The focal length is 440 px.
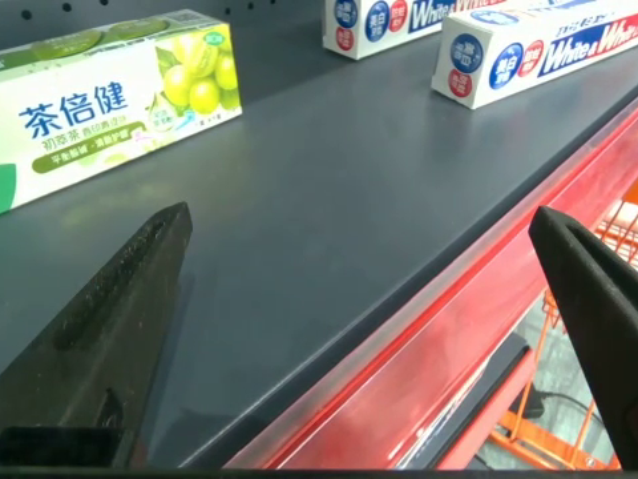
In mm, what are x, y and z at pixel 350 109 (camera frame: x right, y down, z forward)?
(20, -81, 273)

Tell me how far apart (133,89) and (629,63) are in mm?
361

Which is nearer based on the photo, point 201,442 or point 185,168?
point 201,442

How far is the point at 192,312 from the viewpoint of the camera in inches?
5.86

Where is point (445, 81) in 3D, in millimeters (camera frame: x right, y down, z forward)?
(85, -105, 289)

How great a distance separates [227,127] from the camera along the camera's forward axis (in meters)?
0.25

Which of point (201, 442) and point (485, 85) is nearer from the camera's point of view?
point (201, 442)

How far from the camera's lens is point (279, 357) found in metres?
0.14

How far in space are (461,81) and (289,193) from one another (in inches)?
6.04

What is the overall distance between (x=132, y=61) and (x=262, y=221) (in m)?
0.10

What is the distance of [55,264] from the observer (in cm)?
16.8

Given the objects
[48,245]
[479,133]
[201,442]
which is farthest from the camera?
[479,133]

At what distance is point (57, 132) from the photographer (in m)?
0.20

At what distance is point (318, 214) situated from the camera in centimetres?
19.1

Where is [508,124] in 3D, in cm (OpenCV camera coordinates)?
(11.4, -6.9, 26.0)

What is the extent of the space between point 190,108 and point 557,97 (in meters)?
0.24

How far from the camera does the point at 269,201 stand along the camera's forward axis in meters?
0.20

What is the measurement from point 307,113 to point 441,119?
0.08 metres

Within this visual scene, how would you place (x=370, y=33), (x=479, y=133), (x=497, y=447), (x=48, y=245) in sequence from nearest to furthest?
(x=48, y=245), (x=479, y=133), (x=370, y=33), (x=497, y=447)

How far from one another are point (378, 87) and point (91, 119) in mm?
184

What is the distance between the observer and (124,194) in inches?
8.01

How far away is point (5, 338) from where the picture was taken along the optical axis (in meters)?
0.14
